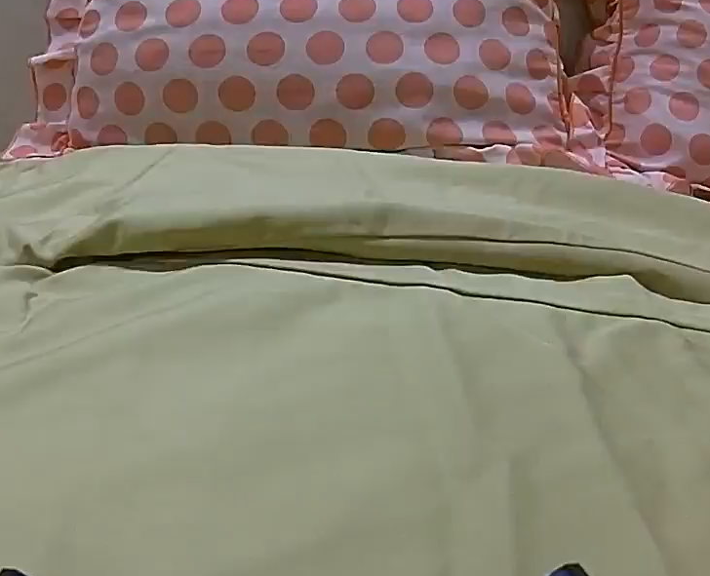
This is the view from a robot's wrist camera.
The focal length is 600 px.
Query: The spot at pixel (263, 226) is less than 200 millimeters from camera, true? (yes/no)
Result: no
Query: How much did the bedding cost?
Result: The photo can't tell that.
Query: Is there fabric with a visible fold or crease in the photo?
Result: Yes, there is.
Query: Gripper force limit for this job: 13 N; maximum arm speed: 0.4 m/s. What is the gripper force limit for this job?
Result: 13 N
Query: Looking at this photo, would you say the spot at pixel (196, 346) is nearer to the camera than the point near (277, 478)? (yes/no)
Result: no
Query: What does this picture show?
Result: It shows a bed with a pale green cover that has a fold across it, and white pillows with pinkish-orange polka dots at the head.
